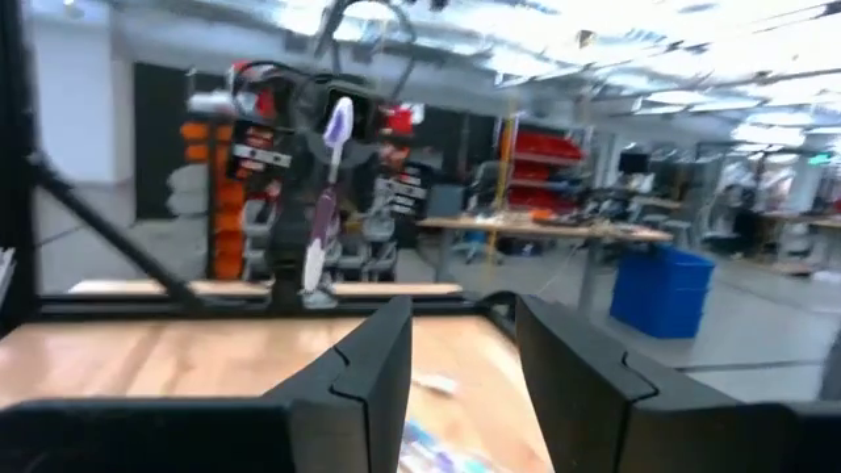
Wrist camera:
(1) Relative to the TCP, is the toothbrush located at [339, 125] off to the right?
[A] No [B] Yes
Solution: [A]
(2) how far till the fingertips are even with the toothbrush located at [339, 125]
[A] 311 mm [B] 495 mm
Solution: [A]
